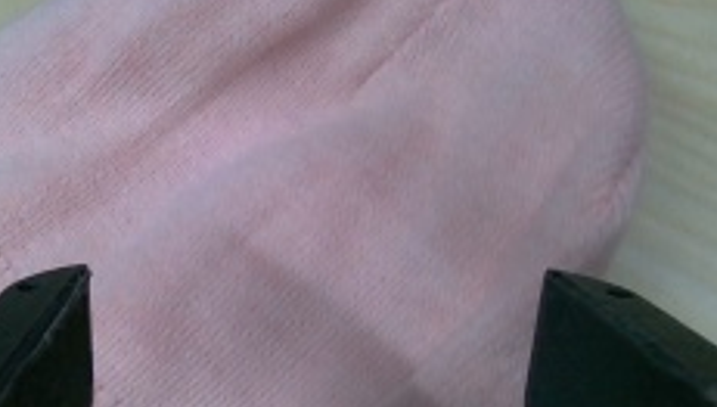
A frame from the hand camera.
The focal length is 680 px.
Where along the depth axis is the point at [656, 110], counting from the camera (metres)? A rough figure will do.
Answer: About 0.20 metres
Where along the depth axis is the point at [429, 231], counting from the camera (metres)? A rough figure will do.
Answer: About 0.15 metres
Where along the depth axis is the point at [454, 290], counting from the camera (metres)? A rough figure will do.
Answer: About 0.15 metres
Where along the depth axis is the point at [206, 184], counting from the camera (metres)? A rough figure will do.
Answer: About 0.17 metres
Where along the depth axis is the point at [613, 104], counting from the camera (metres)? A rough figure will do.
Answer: About 0.15 metres
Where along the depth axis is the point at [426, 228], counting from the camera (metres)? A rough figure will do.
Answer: About 0.15 metres
